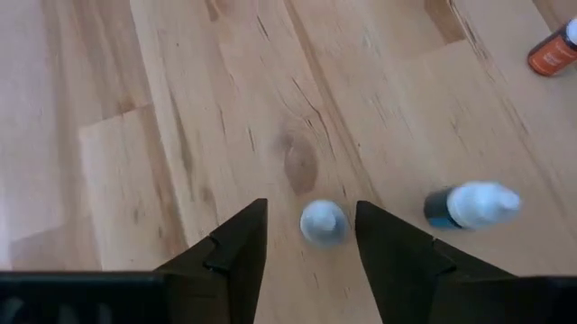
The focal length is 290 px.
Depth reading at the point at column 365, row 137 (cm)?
14.9
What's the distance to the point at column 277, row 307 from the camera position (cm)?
13.2
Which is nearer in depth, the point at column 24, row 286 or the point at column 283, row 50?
point at column 24, row 286
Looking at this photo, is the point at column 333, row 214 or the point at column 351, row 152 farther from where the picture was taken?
point at column 351, row 152
